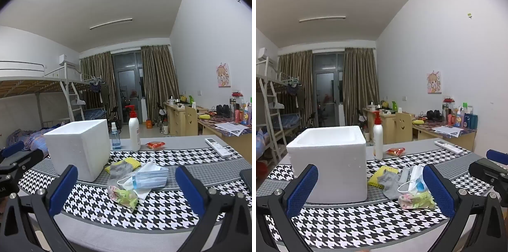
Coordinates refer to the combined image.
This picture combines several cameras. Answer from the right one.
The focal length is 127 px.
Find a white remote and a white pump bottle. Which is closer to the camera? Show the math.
White remote: pixel (449, 146), depth ≈ 55.3 cm
White pump bottle: pixel (377, 138), depth ≈ 49.2 cm
Compare the depths: 49.2 < 55.3
Answer: white pump bottle
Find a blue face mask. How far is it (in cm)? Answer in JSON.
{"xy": [417, 178], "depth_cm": 30.1}
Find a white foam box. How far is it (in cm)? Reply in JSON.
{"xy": [330, 161], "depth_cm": 24.2}
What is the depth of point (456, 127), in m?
1.046
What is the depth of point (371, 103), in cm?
392.3
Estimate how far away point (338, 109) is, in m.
3.950
